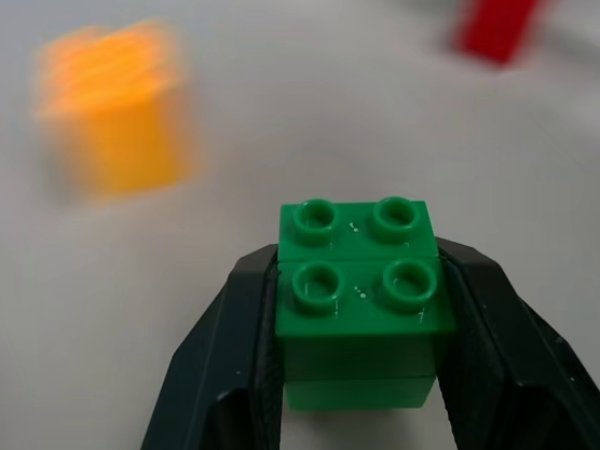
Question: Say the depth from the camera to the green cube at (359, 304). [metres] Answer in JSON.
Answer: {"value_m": 0.076}

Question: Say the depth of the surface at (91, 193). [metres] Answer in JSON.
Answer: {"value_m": 0.141}

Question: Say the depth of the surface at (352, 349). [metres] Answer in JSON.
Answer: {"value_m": 0.075}

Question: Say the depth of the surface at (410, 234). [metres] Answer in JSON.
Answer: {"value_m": 0.085}

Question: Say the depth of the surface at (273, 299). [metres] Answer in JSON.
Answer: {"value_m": 0.076}

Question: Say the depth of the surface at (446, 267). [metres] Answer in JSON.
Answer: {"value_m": 0.080}

